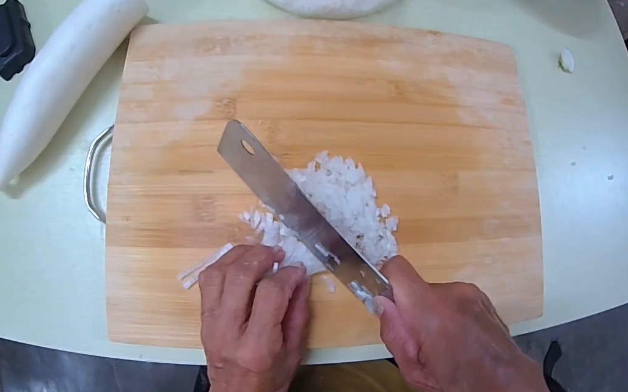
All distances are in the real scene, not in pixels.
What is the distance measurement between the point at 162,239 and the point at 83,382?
0.95 meters

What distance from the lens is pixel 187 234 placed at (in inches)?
10.81

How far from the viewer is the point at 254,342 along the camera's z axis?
206 millimetres

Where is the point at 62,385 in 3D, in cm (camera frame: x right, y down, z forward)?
(-76.0, 57.9, 84.1)

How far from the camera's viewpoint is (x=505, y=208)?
30.4 centimetres

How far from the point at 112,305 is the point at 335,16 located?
31.7 cm

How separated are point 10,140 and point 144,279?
17.0cm

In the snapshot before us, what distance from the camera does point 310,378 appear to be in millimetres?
377

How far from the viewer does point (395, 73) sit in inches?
12.27

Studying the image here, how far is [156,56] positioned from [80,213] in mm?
152

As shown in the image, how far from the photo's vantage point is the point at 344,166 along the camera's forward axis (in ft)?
0.94

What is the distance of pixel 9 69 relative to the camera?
0.28m

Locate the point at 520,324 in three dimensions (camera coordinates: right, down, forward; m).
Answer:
(0.188, 0.118, 0.292)

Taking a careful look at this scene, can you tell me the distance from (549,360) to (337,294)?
0.602 ft

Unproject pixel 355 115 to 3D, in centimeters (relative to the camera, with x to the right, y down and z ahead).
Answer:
(3.4, -6.6, 30.1)

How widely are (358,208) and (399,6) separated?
0.734ft

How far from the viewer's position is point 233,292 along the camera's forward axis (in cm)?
21.8

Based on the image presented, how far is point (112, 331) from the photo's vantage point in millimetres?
256
